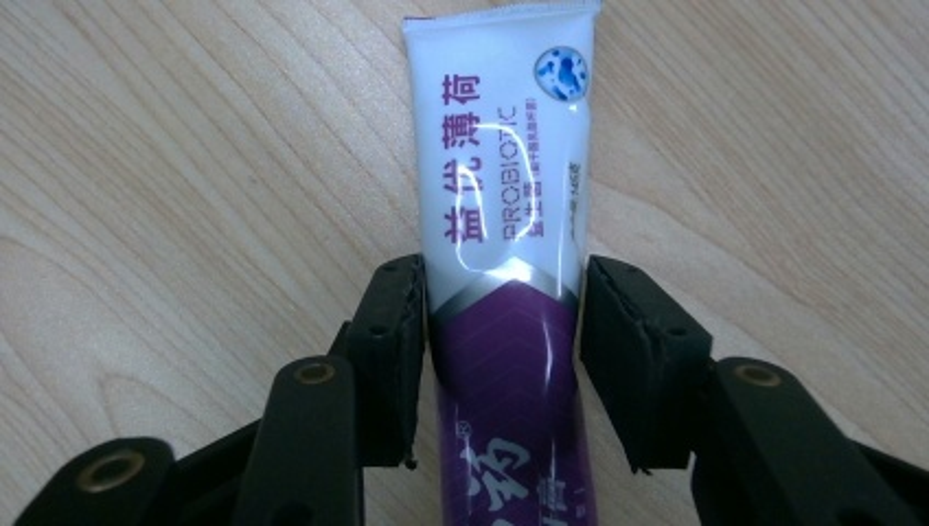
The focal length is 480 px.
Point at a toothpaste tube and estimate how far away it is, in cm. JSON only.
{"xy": [500, 60], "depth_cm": 10.0}
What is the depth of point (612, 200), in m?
0.114
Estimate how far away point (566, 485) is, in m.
0.085
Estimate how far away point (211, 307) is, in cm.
11.5
